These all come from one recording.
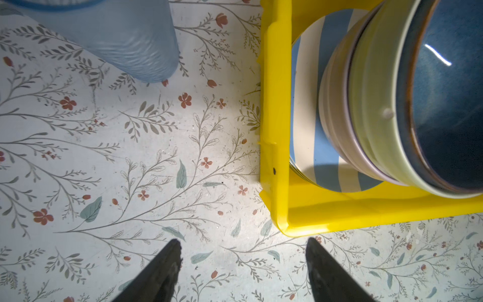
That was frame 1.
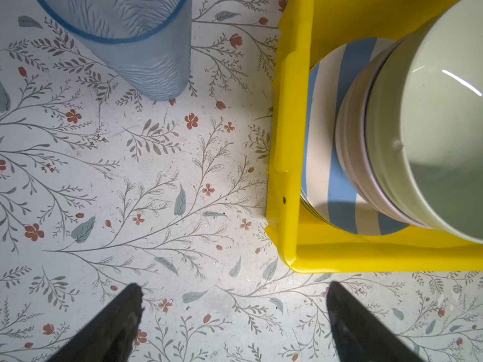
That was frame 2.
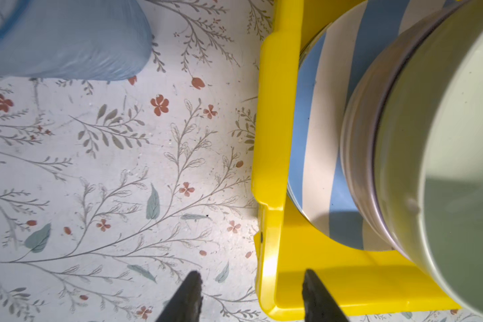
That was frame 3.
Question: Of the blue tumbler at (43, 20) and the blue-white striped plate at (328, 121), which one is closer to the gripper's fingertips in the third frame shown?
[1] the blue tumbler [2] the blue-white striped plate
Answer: [1]

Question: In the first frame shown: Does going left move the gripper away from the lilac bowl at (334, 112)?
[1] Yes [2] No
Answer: [1]

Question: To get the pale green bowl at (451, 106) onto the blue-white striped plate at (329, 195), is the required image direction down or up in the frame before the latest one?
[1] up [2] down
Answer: [2]

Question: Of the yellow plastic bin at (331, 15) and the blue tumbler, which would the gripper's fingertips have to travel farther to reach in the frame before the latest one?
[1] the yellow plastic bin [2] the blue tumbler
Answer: [1]

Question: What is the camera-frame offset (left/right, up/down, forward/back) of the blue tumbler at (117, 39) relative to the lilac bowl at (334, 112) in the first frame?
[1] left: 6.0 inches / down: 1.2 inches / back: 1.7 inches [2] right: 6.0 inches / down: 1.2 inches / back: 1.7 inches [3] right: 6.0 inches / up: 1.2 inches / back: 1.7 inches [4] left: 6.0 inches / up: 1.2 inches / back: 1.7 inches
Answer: [4]

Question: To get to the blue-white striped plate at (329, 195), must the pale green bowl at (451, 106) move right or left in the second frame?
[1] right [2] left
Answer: [2]

